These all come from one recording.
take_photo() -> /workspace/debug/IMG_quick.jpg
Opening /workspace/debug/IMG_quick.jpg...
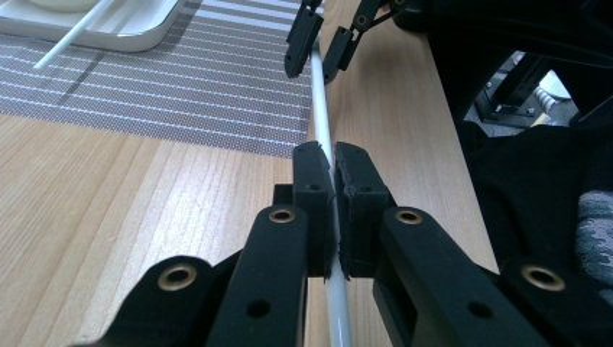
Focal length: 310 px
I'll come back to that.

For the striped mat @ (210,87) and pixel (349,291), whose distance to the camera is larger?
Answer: It would be the striped mat @ (210,87).
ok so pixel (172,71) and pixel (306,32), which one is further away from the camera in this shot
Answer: Pixel (172,71) is the more distant one.
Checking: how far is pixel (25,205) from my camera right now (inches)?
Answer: I'd say 6.4 inches.
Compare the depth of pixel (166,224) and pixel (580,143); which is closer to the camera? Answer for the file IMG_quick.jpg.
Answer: Pretty sure it's pixel (166,224).
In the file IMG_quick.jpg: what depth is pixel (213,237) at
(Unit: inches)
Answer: Roughly 6.6 inches.
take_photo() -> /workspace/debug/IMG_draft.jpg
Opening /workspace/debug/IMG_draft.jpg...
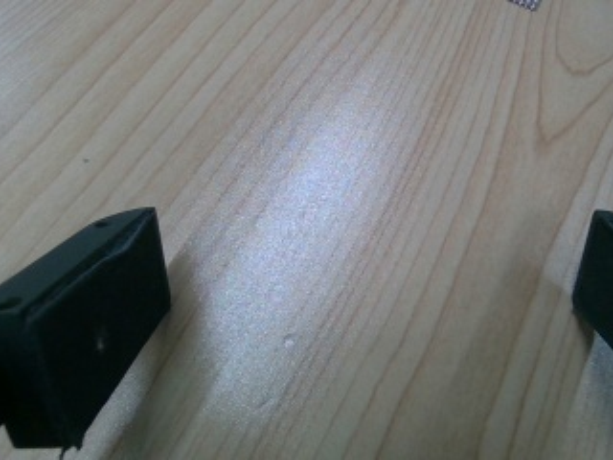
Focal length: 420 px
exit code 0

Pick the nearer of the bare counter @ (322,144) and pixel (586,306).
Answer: The nearer one is pixel (586,306).
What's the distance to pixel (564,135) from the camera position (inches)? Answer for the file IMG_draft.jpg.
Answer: Depth: 4.3 inches.
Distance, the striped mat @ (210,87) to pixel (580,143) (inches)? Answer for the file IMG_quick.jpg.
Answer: About 12.0 inches, straight-line.
